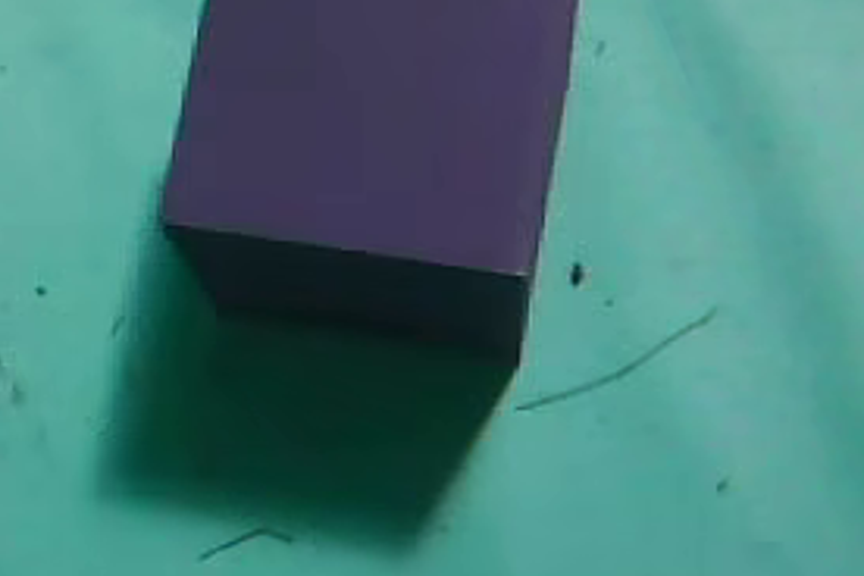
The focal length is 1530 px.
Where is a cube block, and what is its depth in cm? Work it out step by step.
Pixel: (374, 114)
Edges: (188, 73), (554, 144)
Apparent size = sqrt((554 - 188)^2 + (144 - 73)^2) = 373 px
True size: about 5.7 cm
Distance from the camera = focal length * true size / apparent size = 1530 * 5.7 / 373 = 23.4 cm
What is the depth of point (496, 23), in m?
0.233
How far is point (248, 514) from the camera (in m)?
0.276
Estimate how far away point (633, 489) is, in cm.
26.6
